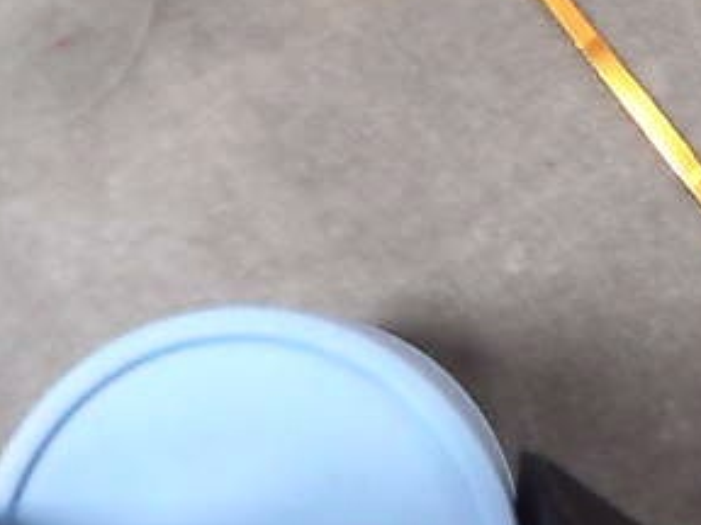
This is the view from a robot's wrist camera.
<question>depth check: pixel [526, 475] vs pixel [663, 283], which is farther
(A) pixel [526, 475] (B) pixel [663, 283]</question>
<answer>B</answer>
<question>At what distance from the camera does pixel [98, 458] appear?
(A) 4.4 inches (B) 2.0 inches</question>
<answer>A</answer>
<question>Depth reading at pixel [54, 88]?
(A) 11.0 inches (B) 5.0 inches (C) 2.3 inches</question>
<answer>A</answer>
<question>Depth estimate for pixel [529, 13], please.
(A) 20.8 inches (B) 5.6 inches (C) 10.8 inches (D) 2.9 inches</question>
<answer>C</answer>
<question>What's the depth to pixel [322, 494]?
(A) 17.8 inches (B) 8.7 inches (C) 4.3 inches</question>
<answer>C</answer>
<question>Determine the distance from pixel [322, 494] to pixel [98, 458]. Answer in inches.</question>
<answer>0.9 inches</answer>
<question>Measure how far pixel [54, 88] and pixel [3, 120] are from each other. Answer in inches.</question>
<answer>0.6 inches</answer>
